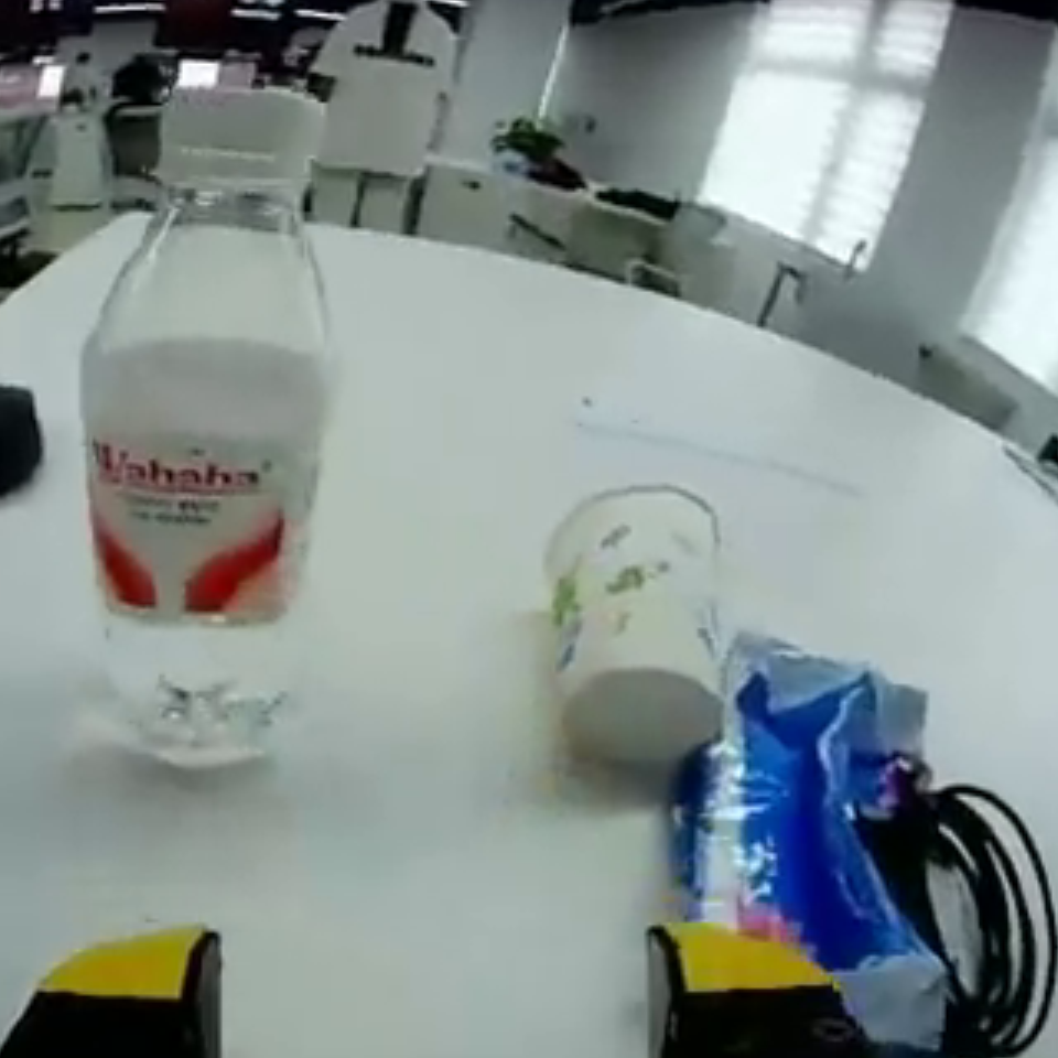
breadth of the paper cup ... 5.7 cm.
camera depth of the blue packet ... 20.2 cm.
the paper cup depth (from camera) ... 21.3 cm.
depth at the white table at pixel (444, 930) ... 17.9 cm.
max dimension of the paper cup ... 10.1 cm.
